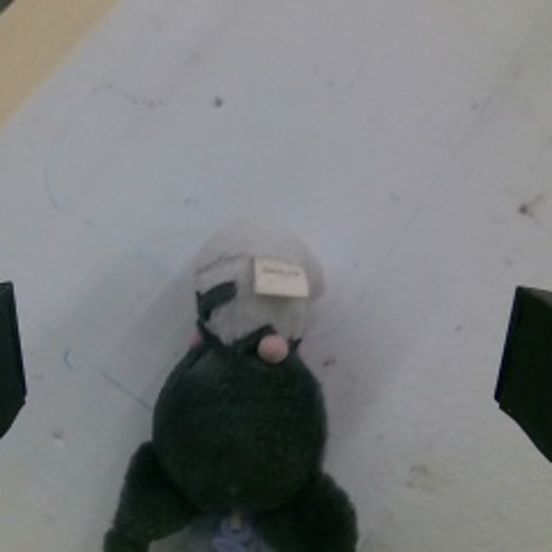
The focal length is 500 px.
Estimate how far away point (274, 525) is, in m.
0.17
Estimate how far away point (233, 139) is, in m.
0.26
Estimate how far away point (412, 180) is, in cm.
23.8
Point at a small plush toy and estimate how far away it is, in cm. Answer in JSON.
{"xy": [228, 465], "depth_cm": 16.0}
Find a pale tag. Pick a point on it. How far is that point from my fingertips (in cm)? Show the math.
Where the fingertips would meet: at (252, 309), depth ~ 11.4 cm
Pale tag: at (279, 277), depth ~ 16.9 cm
Ahead = object depth - fingertip depth = 16.9 - 11.4 = 5.5 cm
Right of the fingertips ~ 1.4 cm
Down from the fingertips ~ -0.7 cm
Distance = sqrt(ahead**2 + right**2 + down**2) = sqrt(5.5**2 + 1.4**2 + (-0.7)**2) = 5.7 cm
